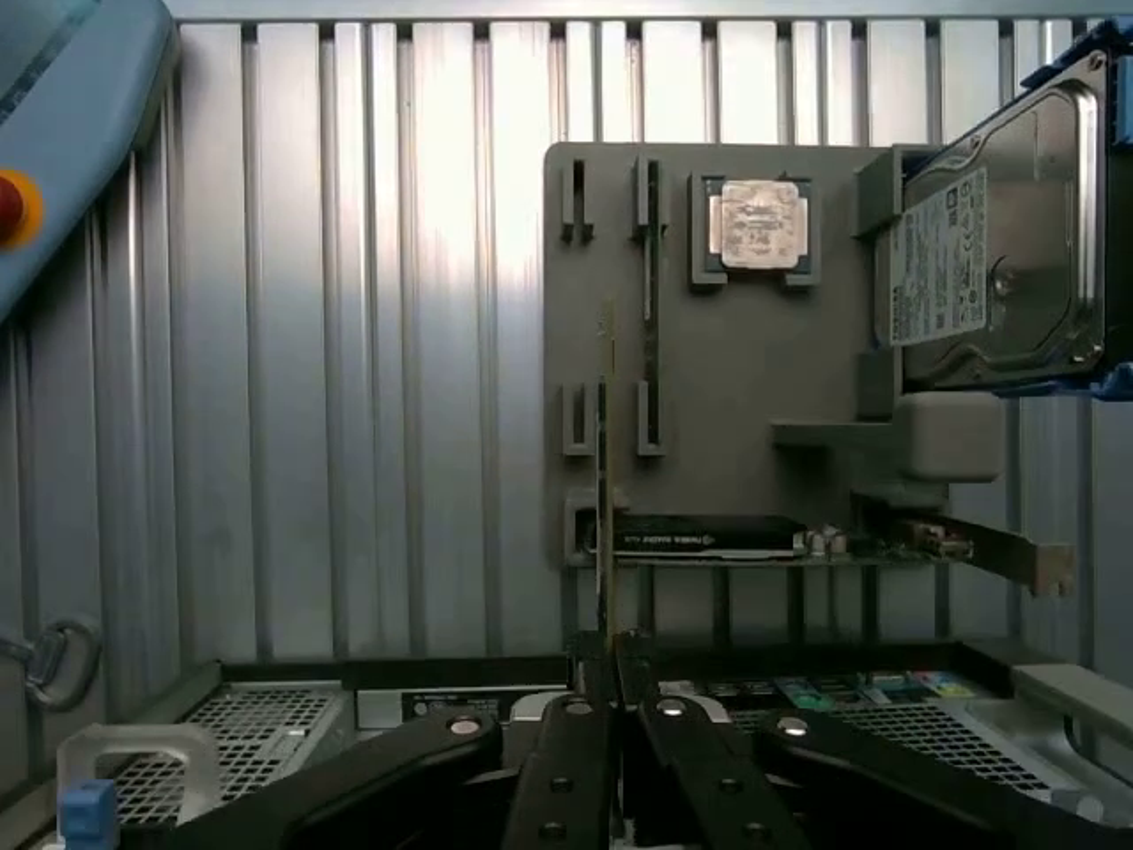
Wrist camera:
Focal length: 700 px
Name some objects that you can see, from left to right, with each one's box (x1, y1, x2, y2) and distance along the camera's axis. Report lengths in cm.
gray metal carabiner: [0, 618, 101, 712]; 34.8 cm
metal server chassis: [158, 634, 1133, 850]; 9.2 cm
silver hard drive: [878, 53, 1108, 388]; 25.6 cm

